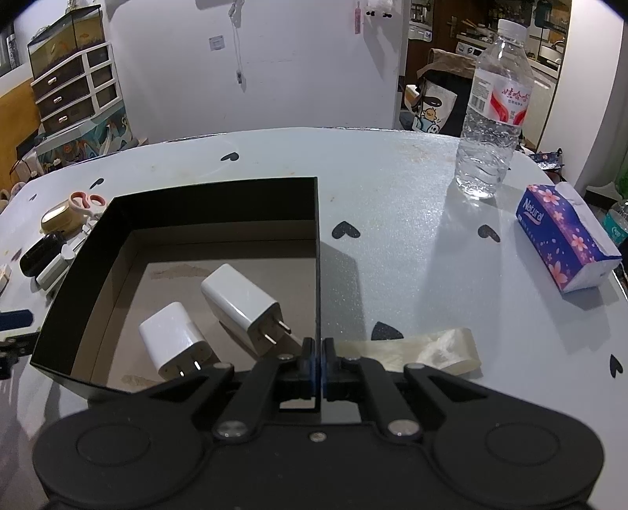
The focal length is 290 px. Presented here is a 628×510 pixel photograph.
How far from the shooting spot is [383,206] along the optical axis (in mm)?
310

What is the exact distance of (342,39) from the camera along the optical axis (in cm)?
78.8

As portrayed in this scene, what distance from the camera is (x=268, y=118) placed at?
1036 mm

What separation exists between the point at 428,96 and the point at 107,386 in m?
1.209

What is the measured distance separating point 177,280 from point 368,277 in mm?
172

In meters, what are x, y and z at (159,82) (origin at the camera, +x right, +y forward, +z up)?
(-0.656, 0.866, 0.768)

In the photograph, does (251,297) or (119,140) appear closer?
(251,297)

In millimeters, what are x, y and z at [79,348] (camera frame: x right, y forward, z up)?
(-194, 170, -61)

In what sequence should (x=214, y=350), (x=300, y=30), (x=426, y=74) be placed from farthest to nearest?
(x=426, y=74)
(x=300, y=30)
(x=214, y=350)

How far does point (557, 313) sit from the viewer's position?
0.704ft

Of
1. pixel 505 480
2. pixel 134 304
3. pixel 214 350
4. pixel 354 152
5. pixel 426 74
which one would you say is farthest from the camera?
pixel 426 74

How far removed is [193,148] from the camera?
42.2 centimetres

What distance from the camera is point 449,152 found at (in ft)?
1.307

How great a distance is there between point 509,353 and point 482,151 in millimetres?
226

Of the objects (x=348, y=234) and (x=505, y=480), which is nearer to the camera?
(x=505, y=480)

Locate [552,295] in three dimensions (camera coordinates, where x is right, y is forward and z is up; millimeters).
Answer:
(235, 228, -24)

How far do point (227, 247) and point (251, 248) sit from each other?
24 millimetres

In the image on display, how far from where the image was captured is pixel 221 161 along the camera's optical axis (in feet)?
1.266

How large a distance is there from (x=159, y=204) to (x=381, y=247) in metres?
0.212

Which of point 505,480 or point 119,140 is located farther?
point 119,140

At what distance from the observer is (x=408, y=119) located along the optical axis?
1081mm

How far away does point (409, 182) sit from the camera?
0.341m

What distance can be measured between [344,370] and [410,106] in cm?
124.9
